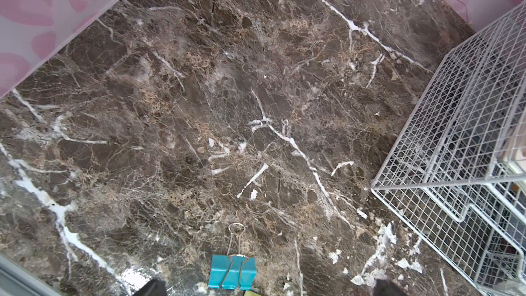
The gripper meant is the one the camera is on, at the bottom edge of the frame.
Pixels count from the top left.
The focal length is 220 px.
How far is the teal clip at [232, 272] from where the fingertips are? 16.4 centimeters.
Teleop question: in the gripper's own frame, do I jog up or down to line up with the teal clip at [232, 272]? Down.
